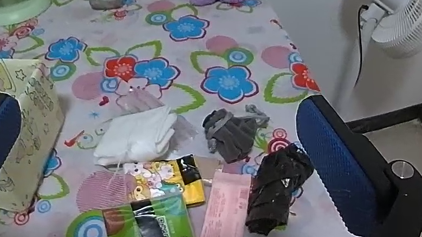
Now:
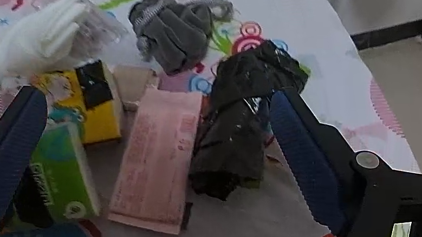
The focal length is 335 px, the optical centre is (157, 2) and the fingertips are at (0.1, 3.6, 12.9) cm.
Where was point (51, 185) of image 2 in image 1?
[170, 229]
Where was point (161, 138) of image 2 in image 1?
[228, 202]
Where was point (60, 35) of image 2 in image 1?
[165, 137]
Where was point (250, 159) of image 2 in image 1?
[283, 212]
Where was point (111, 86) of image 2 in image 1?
[199, 171]
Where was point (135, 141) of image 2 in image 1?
[213, 204]
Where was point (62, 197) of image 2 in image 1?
[176, 235]
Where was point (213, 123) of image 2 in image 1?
[261, 193]
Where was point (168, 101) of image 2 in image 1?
[231, 180]
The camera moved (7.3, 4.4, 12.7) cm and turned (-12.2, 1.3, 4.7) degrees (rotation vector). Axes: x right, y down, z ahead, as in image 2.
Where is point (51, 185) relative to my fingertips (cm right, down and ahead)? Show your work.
In image 1: (170, 229)
Lens distortion: too large to triangulate
Depth by eye ≈ 14.6 cm
Right of the camera ≈ -5.4 cm
Down from the camera ≈ 9.4 cm
Offset = (right, down, depth) - fingertips = (-5.4, 9.4, 14.6) - (0.1, 3.6, 12.9) = (-5.5, 5.8, 1.7) cm
Would closing now pinch that exact spot? no
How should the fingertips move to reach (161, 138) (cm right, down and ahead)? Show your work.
In image 1: (228, 202)
Lens distortion: too large to triangulate
Depth by eye ≈ 18.5 cm
Right of the camera ≈ 0.2 cm
Down from the camera ≈ 8.0 cm
Offset = (right, down, depth) - fingertips = (0.2, 8.0, 18.5) - (0.1, 3.6, 12.9) = (0.1, 4.4, 5.6) cm
Would closing now pinch that exact spot? no
